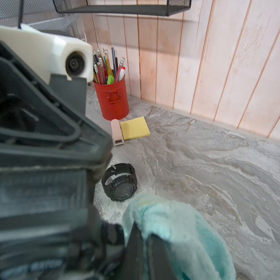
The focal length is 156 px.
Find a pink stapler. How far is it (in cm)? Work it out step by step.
Location: (117, 135)
Endpoints: (114, 119), (119, 145)
Size in the image = √((119 − 114)² + (145 − 119)²) = 26 px
True size ≈ 7.0 cm
Depth = focal length × true size / size in the image = 156 × 7.0 / 26 = 42.0 cm
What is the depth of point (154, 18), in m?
0.444
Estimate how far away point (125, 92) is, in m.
0.476
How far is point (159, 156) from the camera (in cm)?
39.3
